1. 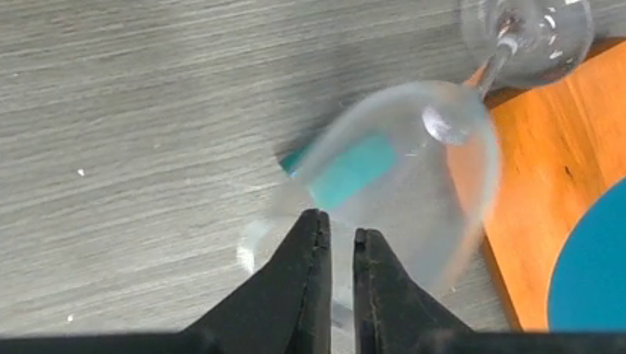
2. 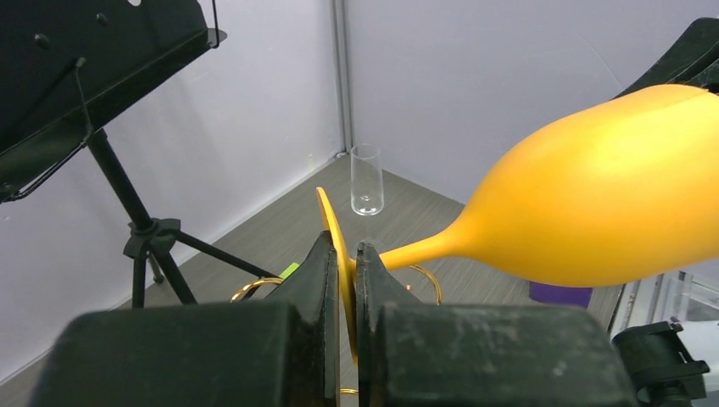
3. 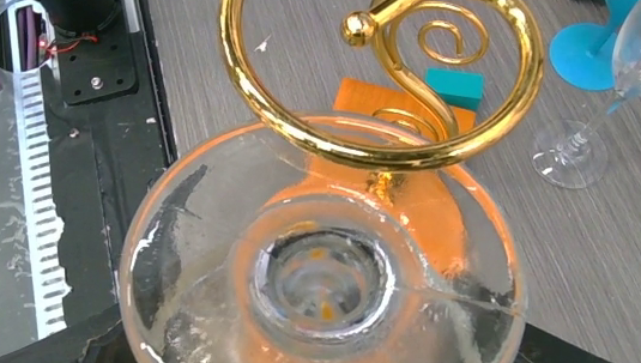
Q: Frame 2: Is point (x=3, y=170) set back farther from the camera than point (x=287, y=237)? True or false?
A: false
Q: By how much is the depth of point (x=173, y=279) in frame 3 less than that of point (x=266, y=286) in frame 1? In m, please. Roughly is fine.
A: 0.02
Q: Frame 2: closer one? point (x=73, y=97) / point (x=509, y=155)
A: point (x=509, y=155)
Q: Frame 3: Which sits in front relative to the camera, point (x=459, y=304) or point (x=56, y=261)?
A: point (x=459, y=304)
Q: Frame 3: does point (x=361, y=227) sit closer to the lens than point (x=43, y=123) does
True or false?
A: true
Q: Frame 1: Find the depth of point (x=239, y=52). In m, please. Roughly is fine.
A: 0.32
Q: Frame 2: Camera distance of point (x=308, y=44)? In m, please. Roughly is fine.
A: 0.83
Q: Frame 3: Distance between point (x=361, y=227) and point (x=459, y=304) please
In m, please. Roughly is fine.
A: 0.02
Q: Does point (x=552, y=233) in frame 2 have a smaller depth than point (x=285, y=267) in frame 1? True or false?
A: false
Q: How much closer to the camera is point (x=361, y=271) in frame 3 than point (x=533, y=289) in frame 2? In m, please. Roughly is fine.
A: 0.56
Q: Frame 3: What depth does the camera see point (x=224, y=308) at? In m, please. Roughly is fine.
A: 0.08
